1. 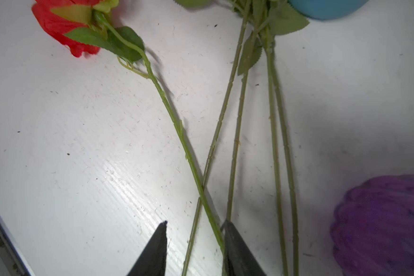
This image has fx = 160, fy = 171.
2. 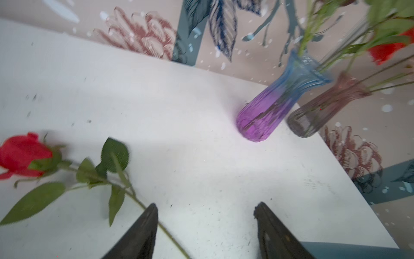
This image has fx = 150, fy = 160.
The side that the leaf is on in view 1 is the right.
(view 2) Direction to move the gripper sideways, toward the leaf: left.
